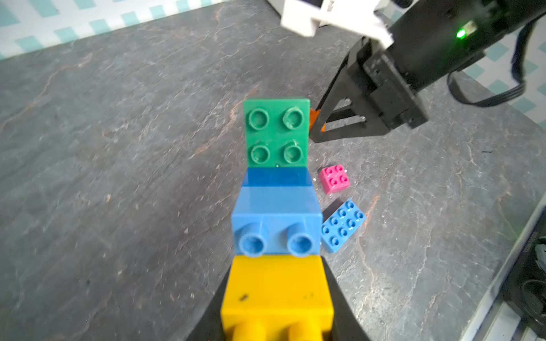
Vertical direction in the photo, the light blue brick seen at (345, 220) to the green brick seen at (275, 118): up.
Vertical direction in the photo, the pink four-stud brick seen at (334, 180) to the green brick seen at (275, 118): up.
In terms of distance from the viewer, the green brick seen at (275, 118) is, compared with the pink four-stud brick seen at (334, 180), closer.
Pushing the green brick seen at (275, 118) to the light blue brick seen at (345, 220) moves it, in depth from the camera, farther
